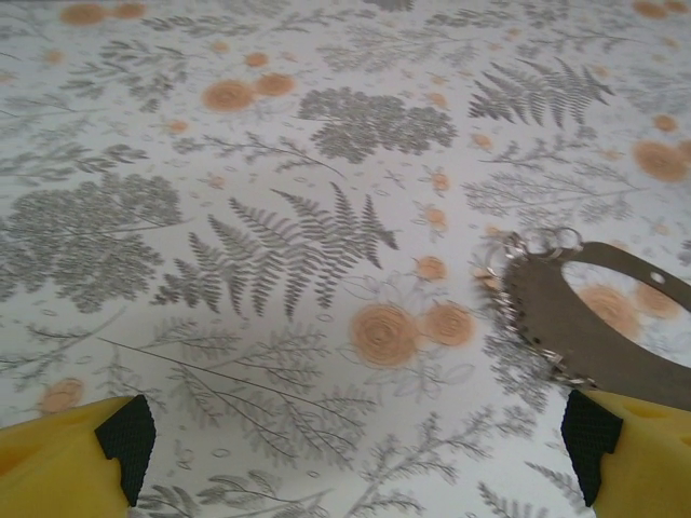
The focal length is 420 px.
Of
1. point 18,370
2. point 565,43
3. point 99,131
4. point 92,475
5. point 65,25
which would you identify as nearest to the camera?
point 92,475

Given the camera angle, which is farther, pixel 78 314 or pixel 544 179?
pixel 544 179

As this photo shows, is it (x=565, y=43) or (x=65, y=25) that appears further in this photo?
(x=565, y=43)

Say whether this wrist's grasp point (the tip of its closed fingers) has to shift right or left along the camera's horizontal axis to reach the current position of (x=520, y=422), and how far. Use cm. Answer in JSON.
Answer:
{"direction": "right", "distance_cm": 9.3}

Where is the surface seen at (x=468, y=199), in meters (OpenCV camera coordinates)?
(0.088, -0.045, 0.312)

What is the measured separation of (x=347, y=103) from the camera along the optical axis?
1.170 feet

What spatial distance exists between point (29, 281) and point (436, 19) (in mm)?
433

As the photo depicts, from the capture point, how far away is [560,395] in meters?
0.24

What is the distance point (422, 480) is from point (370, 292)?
10.8 cm

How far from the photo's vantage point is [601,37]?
1.473 feet

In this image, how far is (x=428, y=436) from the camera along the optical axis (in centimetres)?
22.2

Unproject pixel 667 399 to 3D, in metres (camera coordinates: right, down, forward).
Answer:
(0.186, 0.082, 0.242)

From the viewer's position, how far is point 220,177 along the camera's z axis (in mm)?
303

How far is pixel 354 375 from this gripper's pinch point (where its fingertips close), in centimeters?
14.6

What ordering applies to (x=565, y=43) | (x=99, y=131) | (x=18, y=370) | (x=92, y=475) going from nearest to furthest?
(x=92, y=475), (x=18, y=370), (x=99, y=131), (x=565, y=43)

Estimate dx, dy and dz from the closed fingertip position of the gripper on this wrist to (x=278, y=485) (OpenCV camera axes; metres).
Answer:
(-0.037, 0.076, 0.111)

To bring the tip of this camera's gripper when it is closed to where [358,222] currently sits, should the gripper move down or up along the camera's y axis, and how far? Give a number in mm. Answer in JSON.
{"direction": "up", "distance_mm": 60}

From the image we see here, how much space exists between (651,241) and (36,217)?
1.405ft

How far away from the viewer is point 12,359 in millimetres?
225

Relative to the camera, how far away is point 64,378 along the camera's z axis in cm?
22.2

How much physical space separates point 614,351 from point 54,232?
361mm

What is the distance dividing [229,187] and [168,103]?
10.6 cm

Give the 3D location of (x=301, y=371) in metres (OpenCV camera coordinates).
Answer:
(-0.026, 0.062, 0.234)

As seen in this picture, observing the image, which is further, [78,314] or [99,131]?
[99,131]

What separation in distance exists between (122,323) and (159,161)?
0.13 meters

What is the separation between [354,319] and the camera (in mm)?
254

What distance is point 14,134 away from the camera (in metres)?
0.31
